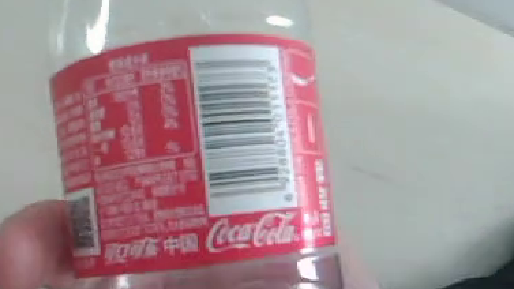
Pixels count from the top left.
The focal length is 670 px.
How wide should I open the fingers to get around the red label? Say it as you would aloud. five centimetres
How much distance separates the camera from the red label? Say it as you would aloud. twelve centimetres
